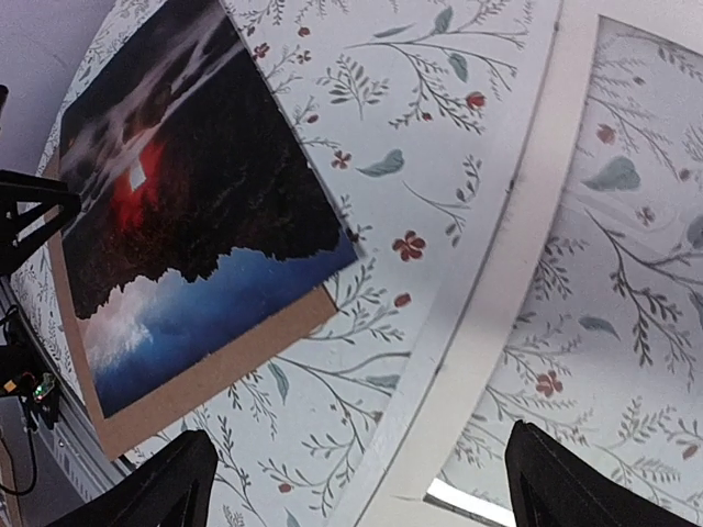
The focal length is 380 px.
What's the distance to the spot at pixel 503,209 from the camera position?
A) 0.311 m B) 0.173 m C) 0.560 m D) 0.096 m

B) 0.173 m

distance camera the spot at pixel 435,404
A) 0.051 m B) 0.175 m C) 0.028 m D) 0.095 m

B) 0.175 m

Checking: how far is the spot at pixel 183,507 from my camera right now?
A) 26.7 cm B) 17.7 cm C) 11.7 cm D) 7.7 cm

D) 7.7 cm

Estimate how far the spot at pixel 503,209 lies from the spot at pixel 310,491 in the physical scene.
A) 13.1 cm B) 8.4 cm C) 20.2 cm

C) 20.2 cm

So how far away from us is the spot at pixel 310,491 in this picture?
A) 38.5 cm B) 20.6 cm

B) 20.6 cm

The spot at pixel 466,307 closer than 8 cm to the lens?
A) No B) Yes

A) No

